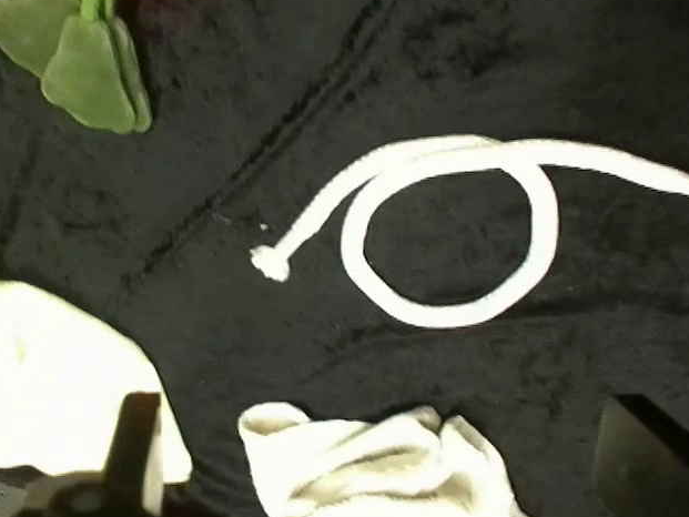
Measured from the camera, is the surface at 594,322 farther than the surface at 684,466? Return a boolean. true
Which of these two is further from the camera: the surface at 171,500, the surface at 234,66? surface at 171,500
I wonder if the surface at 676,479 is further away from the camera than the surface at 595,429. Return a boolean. false
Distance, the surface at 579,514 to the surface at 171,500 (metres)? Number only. 0.312
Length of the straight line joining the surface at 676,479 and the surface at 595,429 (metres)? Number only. 0.446
